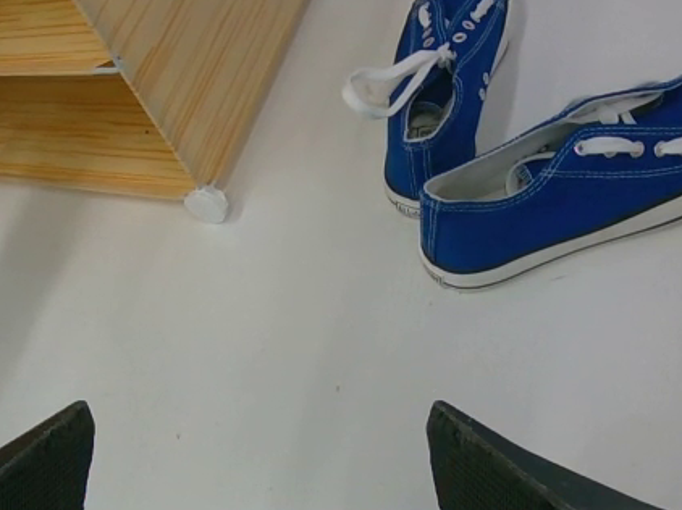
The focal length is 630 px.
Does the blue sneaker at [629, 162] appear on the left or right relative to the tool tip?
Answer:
right
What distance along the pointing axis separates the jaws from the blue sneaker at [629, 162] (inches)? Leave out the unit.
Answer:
9.7
